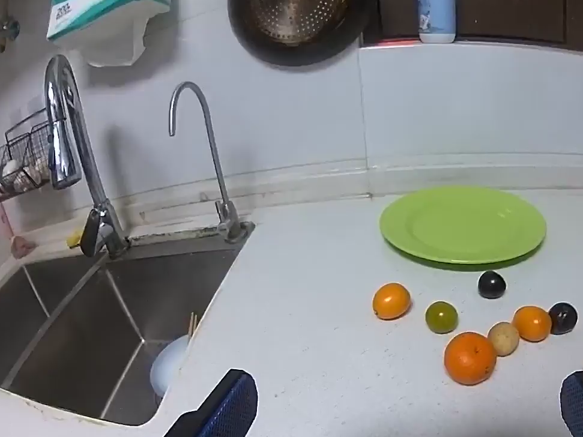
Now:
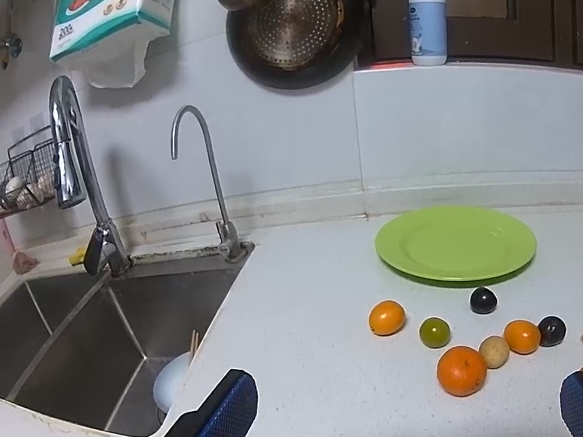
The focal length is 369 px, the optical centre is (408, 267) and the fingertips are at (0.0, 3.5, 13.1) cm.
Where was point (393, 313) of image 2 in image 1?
[398, 296]
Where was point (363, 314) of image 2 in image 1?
[367, 298]
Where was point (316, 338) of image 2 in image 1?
[318, 321]
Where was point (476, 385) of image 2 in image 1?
[485, 373]
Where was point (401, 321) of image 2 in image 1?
[406, 305]
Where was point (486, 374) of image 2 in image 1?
[496, 362]
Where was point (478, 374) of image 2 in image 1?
[487, 361]
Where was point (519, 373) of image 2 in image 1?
[530, 360]
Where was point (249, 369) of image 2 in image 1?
[249, 368]
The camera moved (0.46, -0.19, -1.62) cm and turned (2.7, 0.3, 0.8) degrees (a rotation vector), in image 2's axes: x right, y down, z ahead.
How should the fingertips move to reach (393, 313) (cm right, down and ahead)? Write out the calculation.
In image 1: (398, 296)
Lens distortion: small
Corrected for the turn = (398, 296) rotated by (-2.7, -0.3, -0.8) degrees = (397, 314)
Parallax in x = 397 − 393 = 4 px, too small to triangulate
Estimated depth ≈ 35.7 cm
Right of the camera = (x − centre x) × depth ÷ focal length = (393 − 408) × 35.7 ÷ 369 = -1.5 cm
Down from the camera = (y − centre y) × depth ÷ focal length = (313 − 267) × 35.7 ÷ 369 = 4.5 cm
Offset = (right, down, depth) − fingertips = (-1.5, 4.5, 35.7) − (0.0, 3.5, 13.1) = (-1.5, 1.0, 22.6) cm
Between the fingers? no
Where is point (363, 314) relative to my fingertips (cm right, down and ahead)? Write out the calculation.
In image 1: (367, 298)
Lens distortion: small
Corrected for the turn = (367, 298) rotated by (-2.7, -0.3, -0.8) degrees = (365, 316)
Parallax in x = 365 − 363 = 2 px, too small to triangulate
Estimated depth ≈ 39.6 cm
Right of the camera = (x − centre x) × depth ÷ focal length = (363 − 408) × 39.6 ÷ 369 = -4.8 cm
Down from the camera = (y − centre y) × depth ÷ focal length = (314 − 267) × 39.6 ÷ 369 = 5.0 cm
Offset = (right, down, depth) − fingertips = (-4.8, 5.0, 39.6) − (0.0, 3.5, 13.1) = (-4.8, 1.5, 26.5) cm
Between the fingers? no
